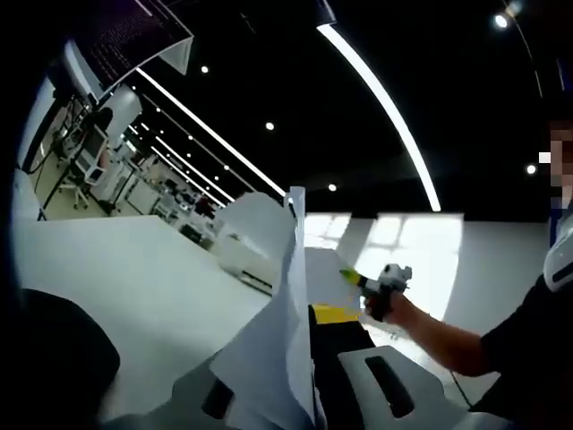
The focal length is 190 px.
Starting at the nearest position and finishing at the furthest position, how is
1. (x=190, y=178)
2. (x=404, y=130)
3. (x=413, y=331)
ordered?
1. (x=413, y=331)
2. (x=404, y=130)
3. (x=190, y=178)

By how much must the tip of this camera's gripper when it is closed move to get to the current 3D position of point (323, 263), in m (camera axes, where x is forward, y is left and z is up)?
(0.294, -0.049, -0.059)

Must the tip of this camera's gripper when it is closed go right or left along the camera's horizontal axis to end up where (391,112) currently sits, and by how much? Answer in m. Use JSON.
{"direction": "right", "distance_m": 0.880}

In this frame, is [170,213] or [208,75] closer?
[208,75]

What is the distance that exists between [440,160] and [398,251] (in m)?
1.610

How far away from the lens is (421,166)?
72.21 inches

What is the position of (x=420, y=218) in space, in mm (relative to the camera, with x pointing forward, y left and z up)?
(2912, -2094, -46)

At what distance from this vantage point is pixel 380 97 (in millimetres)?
1438

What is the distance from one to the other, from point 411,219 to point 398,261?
2.783 feet

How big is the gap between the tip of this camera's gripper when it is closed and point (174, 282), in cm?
26.6

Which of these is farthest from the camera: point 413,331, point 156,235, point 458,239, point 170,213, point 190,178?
point 190,178

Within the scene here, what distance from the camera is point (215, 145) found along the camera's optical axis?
4689mm

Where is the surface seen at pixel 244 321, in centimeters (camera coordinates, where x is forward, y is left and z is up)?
(30.8, 11.1, -20.2)

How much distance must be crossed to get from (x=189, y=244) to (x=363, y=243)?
3.240 m

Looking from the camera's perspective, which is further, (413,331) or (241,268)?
(241,268)

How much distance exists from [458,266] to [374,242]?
65.48 inches

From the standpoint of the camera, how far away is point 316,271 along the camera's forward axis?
40.7cm

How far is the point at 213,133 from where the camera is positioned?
3.570m

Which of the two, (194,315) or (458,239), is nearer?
(194,315)

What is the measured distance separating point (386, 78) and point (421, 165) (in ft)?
3.520

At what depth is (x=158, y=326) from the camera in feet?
0.393

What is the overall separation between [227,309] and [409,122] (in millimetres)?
2502

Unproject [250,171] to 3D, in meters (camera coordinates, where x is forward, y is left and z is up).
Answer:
(5.186, 1.519, 1.264)

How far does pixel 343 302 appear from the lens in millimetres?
395

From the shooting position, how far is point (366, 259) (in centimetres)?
321.4

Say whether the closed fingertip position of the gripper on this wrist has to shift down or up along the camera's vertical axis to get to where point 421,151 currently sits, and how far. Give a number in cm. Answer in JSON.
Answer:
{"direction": "up", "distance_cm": 75.3}

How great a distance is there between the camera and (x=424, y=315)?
0.335 m
